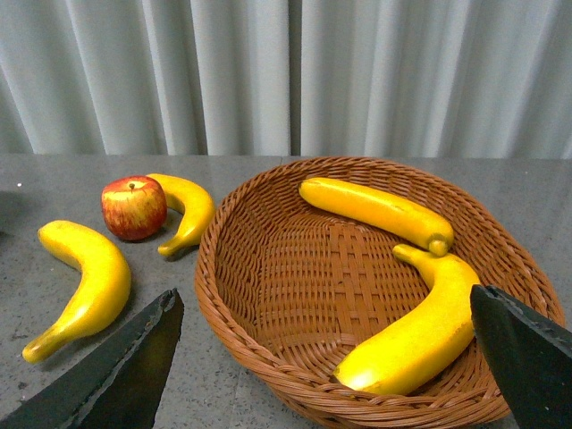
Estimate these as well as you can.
Does the apple appear on the left or right relative to the tool tip?
Options: right | left
left
Estimate how much forward motion is left before the fingertips draw even with the apple.
Options: 0.26 m | 0.15 m
0.26 m
